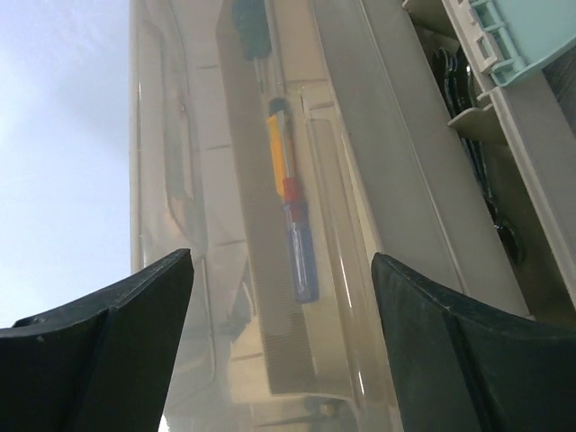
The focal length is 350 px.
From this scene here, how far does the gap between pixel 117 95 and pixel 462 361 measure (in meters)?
0.64

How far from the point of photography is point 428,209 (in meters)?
0.18

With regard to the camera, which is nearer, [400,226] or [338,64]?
[400,226]

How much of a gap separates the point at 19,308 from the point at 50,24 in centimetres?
58.9

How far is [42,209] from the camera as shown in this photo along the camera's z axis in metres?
0.64

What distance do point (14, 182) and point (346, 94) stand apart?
2.131 feet

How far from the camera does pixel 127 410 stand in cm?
8.9

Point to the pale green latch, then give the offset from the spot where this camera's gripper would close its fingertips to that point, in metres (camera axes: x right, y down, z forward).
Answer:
(517, 36), offset (0.127, -0.116, 0.040)

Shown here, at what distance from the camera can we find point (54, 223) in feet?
2.19

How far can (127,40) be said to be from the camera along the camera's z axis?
53.3 centimetres

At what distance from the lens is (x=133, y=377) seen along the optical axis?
0.09m

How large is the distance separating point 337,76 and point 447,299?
13.7 cm

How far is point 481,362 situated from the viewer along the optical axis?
6.8 centimetres

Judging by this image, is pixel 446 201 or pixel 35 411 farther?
pixel 446 201

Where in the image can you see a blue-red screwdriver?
(298,251)

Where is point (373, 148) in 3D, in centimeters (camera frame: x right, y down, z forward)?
(4.3, -3.5, 17.8)

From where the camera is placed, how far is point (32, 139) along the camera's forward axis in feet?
1.87

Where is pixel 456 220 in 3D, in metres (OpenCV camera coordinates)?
(0.088, 0.001, 0.184)

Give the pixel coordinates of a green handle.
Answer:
[252,27]

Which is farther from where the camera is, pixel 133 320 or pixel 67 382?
pixel 133 320
